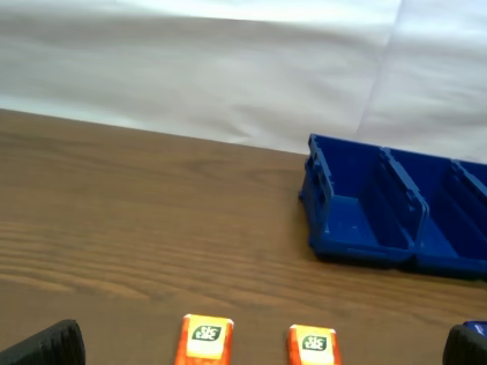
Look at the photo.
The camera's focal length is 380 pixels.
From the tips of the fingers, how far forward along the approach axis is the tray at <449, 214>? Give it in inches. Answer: The tray at <449, 214>: 14.3 inches.
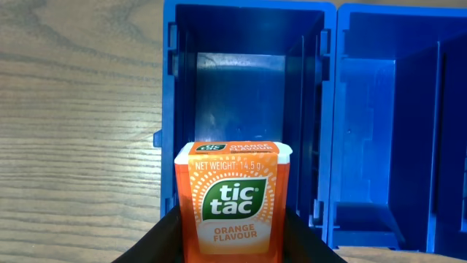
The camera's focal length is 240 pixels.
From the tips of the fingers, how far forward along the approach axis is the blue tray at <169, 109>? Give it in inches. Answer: The blue tray at <169, 109>: 2.0 inches.
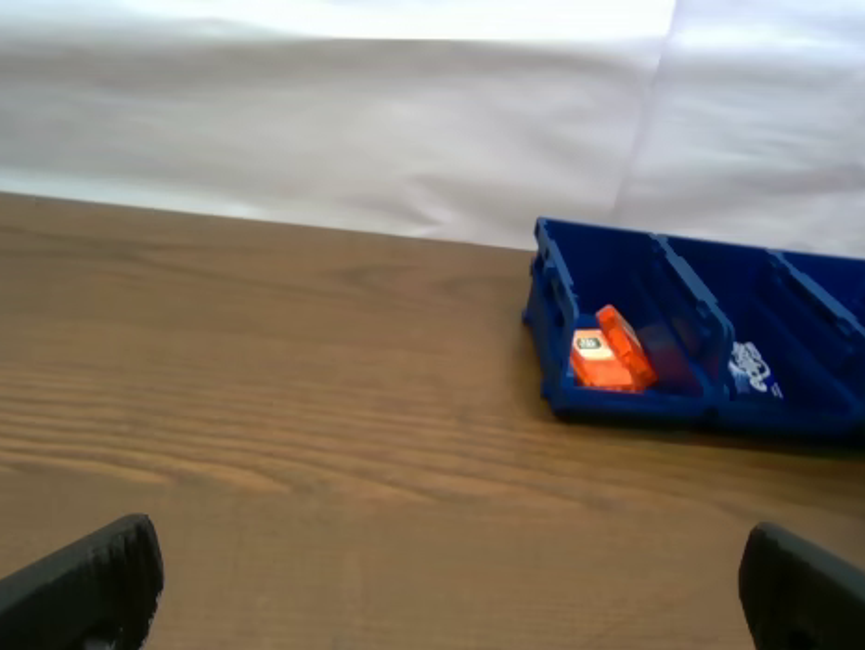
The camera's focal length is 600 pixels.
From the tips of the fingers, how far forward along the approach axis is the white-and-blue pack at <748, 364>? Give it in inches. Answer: The white-and-blue pack at <748, 364>: 12.4 inches.
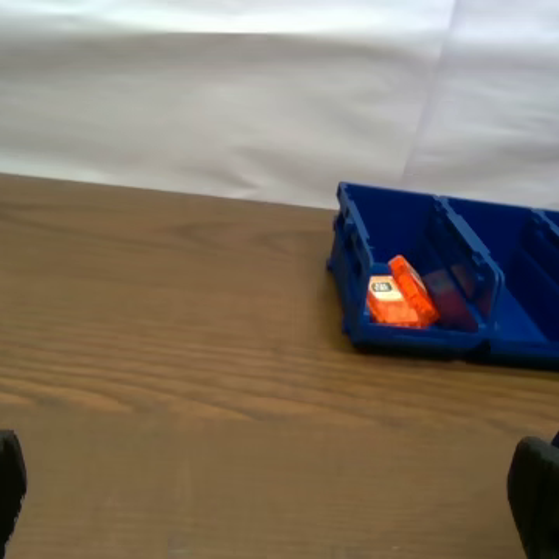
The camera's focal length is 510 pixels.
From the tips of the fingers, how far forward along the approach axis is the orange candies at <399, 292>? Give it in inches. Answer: The orange candies at <399, 292>: 12.0 inches.
